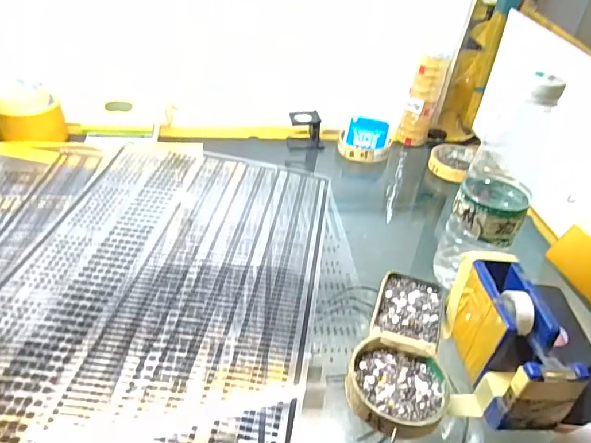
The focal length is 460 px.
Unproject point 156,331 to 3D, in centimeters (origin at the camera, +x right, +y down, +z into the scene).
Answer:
(-12.2, 9.7, 40.1)

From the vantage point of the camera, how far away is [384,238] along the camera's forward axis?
845mm

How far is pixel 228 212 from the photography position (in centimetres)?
54.8

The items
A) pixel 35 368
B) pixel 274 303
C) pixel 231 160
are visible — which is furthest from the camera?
pixel 231 160

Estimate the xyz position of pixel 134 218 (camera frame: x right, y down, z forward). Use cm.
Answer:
(-18.6, -0.4, 52.8)

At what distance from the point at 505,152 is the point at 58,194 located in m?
0.61

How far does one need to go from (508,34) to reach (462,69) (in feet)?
0.33

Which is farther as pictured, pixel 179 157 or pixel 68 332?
pixel 179 157

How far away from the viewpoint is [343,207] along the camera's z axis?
92.2 centimetres

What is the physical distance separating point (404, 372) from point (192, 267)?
0.23m

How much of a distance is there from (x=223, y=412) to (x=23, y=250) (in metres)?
0.28

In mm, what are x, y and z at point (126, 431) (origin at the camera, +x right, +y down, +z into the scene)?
(-121, 150, 326)

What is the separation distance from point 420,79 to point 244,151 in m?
0.30

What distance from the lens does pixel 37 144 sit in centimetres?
64.6

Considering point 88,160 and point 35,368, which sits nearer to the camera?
point 35,368

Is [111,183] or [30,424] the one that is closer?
[30,424]

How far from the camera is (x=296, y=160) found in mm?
770

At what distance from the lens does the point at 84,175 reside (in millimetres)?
591

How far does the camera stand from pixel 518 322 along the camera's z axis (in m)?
0.36

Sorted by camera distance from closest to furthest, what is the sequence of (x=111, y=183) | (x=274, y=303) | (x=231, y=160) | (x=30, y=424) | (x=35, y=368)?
1. (x=30, y=424)
2. (x=35, y=368)
3. (x=274, y=303)
4. (x=111, y=183)
5. (x=231, y=160)

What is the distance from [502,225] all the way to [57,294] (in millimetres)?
420

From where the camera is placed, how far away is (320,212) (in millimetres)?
581

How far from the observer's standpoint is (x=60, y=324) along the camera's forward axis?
400mm
